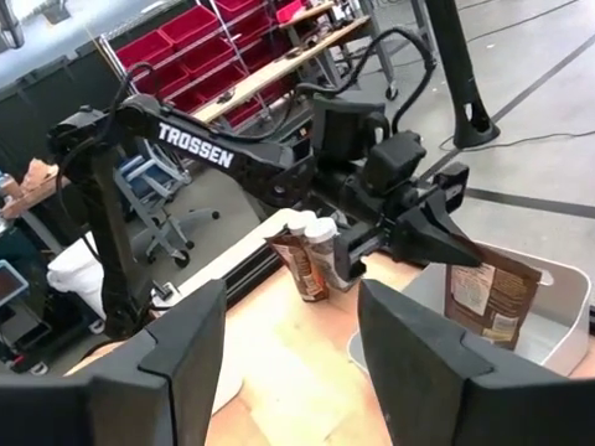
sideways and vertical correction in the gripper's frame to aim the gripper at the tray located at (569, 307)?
Right by 289 mm, down by 151 mm.
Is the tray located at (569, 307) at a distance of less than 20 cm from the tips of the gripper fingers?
No.
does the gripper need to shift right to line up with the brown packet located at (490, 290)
Yes.
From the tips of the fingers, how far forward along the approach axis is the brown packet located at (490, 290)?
Approximately 217 mm.
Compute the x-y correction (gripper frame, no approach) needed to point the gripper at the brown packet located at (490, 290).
Right by 200 mm, down by 124 mm.
